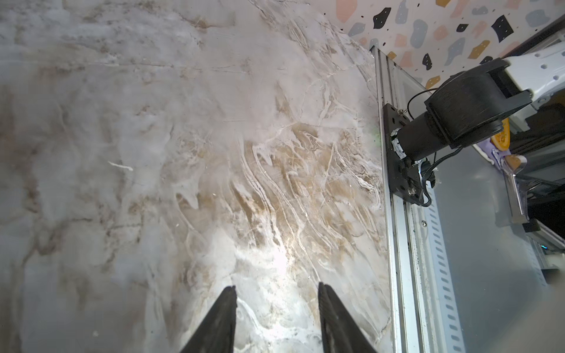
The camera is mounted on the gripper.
<question>What's the distance from my viewpoint to the spot at pixel column 223, row 117, in cm? No need to be exact. Answer in a sentence.</question>
<answer>I'd say 23 cm.</answer>
<question>For the log: distance between the spot at pixel column 253, row 234 and the spot at pixel column 259, row 173, in cm? No need to be exact. Tell me briefly.</question>
<answer>Just about 6 cm.</answer>
<question>Tell me the distance from the viewpoint to the spot at pixel column 266, row 196. Report lengths in cm. No need to be exact. Tell me briefly.</question>
<answer>Around 21 cm.</answer>
<question>The spot at pixel column 223, row 117 is how far from the spot at pixel column 398, row 303, in cm? No need to be exact. Tell me briefly.</question>
<answer>Somewhere around 30 cm.</answer>
<question>Tell me the distance between the camera and the spot at pixel column 173, row 150. Report lengths in cm. No need to be exact. Tell me briefly.</question>
<answer>Maybe 19 cm.</answer>
<question>Report the point-to-point distance between the spot at pixel column 450, row 332 and the spot at pixel column 266, row 196. Report lengths in cm. No need to be exact. Tell me briefly.</question>
<answer>Close to 30 cm.</answer>
